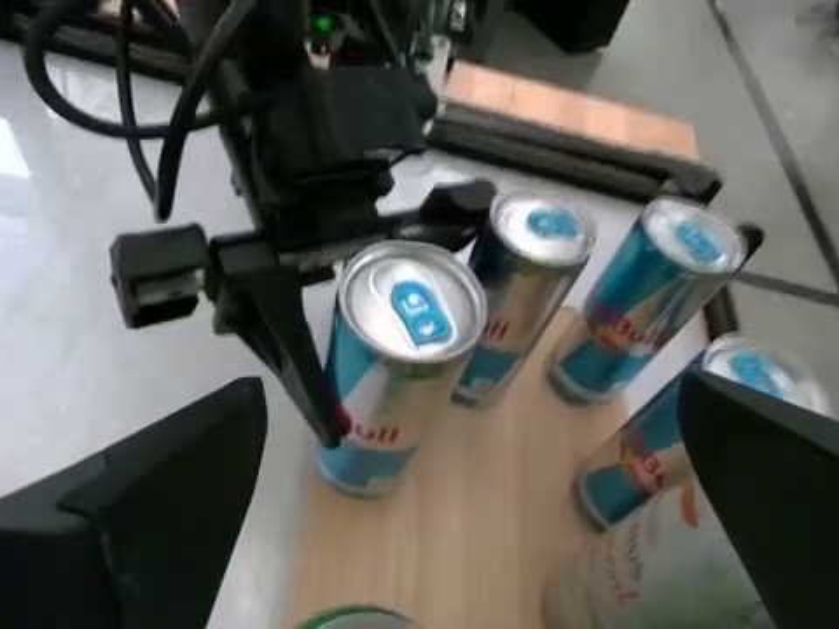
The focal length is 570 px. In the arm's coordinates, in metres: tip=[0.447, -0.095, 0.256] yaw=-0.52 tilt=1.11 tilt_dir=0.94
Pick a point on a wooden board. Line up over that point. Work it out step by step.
Wooden board: at (471, 523)
Spot straight below the gripper: below the image
Error right in the image ~ 0.062 m
Error up in the image ~ 0.063 m
Image right, in the arm's axes = (cos(yaw), sin(yaw)) = (cos(-0.52), sin(-0.52)) = (0.868, -0.497)
Image up, in the arm's axes = (-sin(yaw), cos(yaw)) = (0.497, 0.868)
Move = error right * image right + error up * image up = 0.062 * (0.868, -0.497) + 0.063 * (0.497, 0.868) = (0.085, 0.024) m
Goal = tip + move = (0.447, -0.095) + (0.085, 0.024) = (0.532, -0.071) m
Distance to move = sqrt(0.085**2 + 0.024**2) = 0.088 m
Lined up already (within 0.02 m)? 0.088 >= 0.02, so no
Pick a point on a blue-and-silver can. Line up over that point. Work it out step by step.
Blue-and-silver can: at (392, 357)
Spot straight below the gripper: below the image
Error right in the image ~ -0.005 m
Error up in the image ~ 0.065 m
Image right, in the arm's axes = (cos(yaw), sin(yaw)) = (cos(-0.52), sin(-0.52)) = (0.868, -0.497)
Image up, in the arm's axes = (-sin(yaw), cos(yaw)) = (0.497, 0.868)
Move = error right * image right + error up * image up = -0.005 * (0.868, -0.497) + 0.065 * (0.497, 0.868) = (0.028, 0.059) m
Goal = tip + move = (0.447, -0.095) + (0.028, 0.059) = (0.475, -0.036) m
Distance to move = sqrt(0.028**2 + 0.059**2) = 0.065 m
Lined up already (within 0.02 m)? 0.065 >= 0.02, so no
